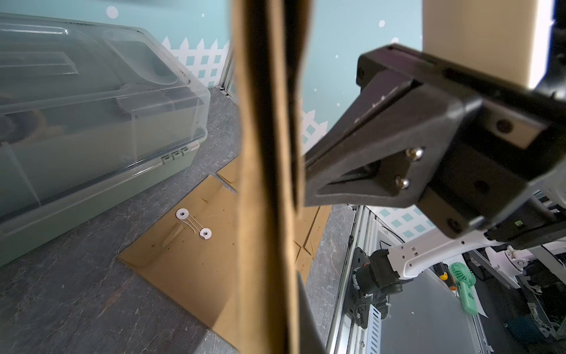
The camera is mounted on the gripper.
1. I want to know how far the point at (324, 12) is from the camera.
59.0 centimetres
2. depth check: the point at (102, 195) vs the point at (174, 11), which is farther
the point at (174, 11)
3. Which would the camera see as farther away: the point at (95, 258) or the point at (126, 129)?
the point at (95, 258)
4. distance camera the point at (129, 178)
31.2 centimetres
